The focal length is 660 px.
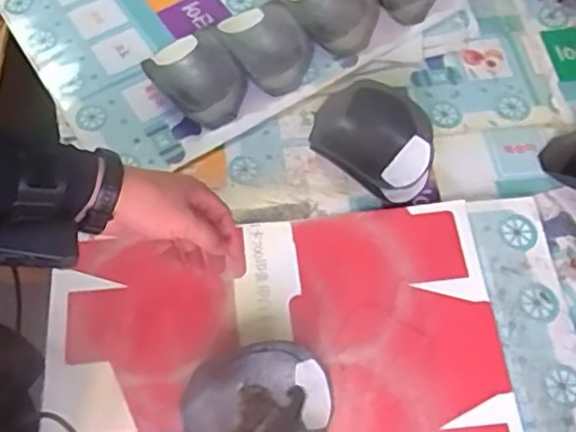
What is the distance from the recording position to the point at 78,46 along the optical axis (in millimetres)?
871

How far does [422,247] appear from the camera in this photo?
2.428 feet

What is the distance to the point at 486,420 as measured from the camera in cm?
66.3

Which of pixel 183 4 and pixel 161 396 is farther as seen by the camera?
pixel 183 4

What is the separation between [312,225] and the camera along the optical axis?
0.755 meters

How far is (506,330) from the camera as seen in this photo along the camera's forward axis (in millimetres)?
707

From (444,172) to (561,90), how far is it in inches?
8.37

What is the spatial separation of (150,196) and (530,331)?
0.422 meters

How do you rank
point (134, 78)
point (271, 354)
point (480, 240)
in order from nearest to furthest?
point (271, 354) → point (480, 240) → point (134, 78)

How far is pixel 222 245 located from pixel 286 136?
0.836 ft

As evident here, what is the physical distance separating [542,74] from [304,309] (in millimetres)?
456

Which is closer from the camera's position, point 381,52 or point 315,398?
point 315,398

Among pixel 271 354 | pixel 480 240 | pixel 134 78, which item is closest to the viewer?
pixel 271 354

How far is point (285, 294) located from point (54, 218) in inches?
11.67

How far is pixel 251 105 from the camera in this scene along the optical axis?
2.703ft

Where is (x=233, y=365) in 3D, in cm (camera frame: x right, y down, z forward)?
(-5.5, 14.8, 65.8)

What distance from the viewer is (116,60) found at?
86.1cm

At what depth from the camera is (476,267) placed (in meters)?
0.734

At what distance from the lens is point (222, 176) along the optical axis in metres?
0.784

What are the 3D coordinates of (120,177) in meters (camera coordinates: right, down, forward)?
(-0.139, -0.032, 0.534)

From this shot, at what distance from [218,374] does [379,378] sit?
16.3 centimetres

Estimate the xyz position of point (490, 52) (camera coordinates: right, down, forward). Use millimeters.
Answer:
(271, -221, 897)

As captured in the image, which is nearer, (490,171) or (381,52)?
(490,171)
